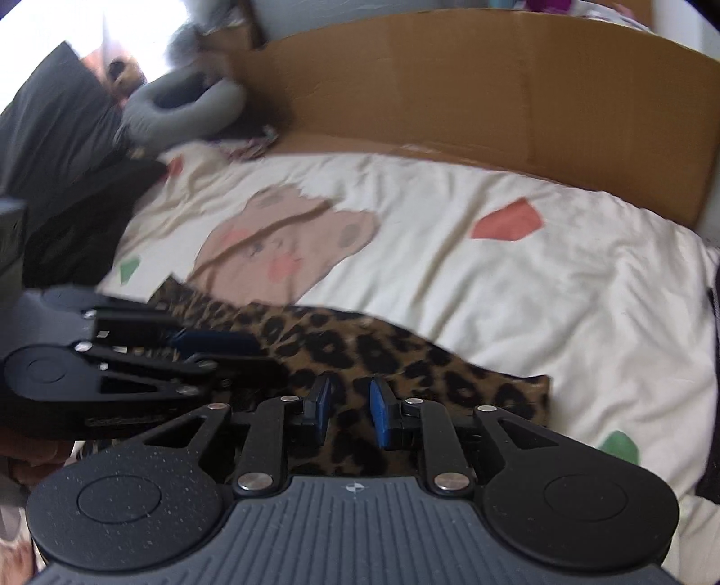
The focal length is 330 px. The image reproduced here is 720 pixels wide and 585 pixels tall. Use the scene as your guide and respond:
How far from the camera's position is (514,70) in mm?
269

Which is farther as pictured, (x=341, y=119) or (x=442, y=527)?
(x=341, y=119)

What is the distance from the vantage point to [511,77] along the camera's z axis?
27.8 cm

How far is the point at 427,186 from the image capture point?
0.353m

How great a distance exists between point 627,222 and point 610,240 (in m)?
0.035

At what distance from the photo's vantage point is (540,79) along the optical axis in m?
0.253

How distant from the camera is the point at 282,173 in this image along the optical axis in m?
0.449

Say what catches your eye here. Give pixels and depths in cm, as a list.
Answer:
- grey neck pillow (180, 108): 51.8 cm
- garment (360, 347): 19.0 cm

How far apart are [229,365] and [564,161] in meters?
0.396

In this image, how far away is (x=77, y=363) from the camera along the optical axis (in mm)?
98

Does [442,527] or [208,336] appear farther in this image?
[208,336]

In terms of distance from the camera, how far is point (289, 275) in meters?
0.305

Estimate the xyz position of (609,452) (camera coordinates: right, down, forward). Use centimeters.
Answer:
(15.3, 8.9, 14.2)

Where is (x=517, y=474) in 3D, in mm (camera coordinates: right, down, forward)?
(32, 33, 54)

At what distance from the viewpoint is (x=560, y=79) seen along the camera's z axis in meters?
0.235

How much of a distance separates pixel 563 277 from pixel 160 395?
27.8 centimetres

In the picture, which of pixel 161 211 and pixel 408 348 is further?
pixel 161 211

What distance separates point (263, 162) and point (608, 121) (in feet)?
1.600
